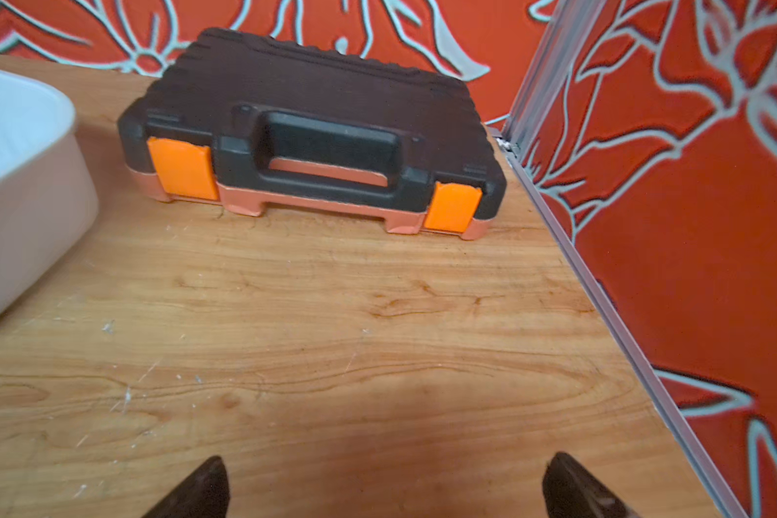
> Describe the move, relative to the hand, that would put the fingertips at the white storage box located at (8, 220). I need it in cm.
Left: 18.0 centimetres / up: 4.3 centimetres / forward: 8.7 centimetres
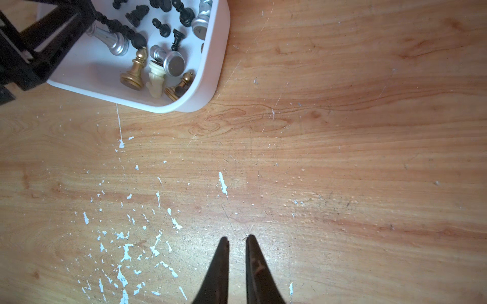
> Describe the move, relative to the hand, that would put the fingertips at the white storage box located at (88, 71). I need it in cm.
Left: 23.9 centimetres / up: 6.9 centimetres / forward: 22.8 centimetres
